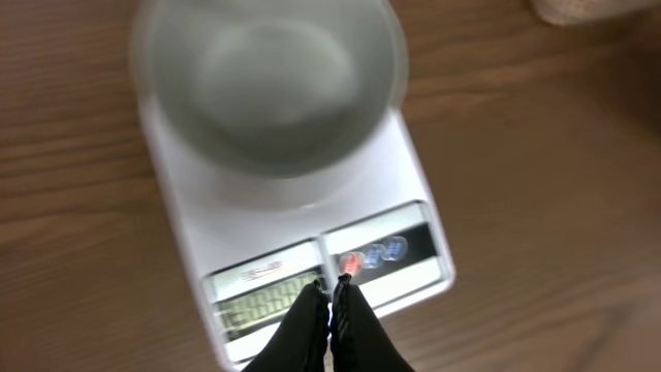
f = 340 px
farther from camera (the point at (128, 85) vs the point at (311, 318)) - The point at (128, 85)
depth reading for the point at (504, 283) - 238 mm
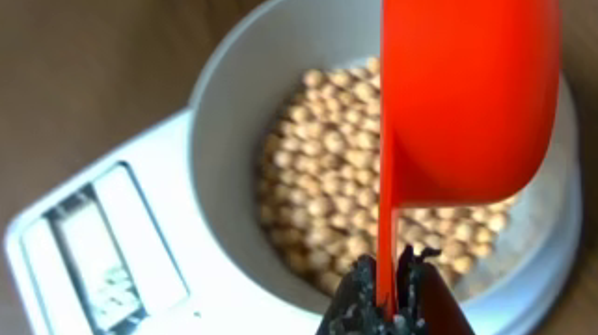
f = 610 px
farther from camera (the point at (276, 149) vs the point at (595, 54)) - The point at (595, 54)
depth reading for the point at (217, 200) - 197 mm
